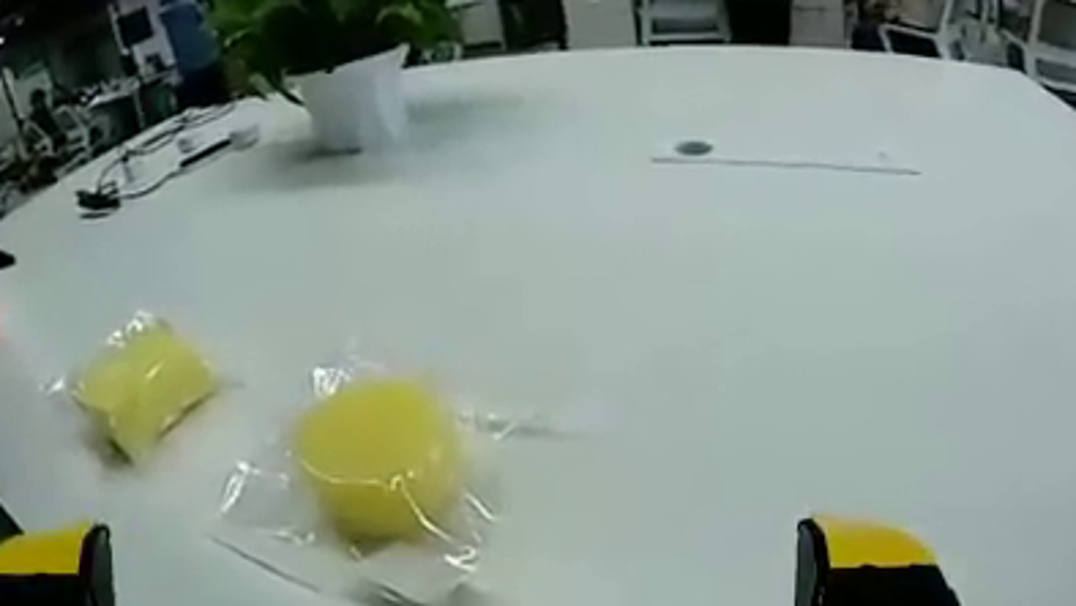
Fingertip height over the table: 11 centimetres.
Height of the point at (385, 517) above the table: 2 centimetres.
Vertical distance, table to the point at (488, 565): 0 centimetres.
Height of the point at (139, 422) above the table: 2 centimetres.
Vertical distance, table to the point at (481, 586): 0 centimetres.
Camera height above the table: 23 centimetres.
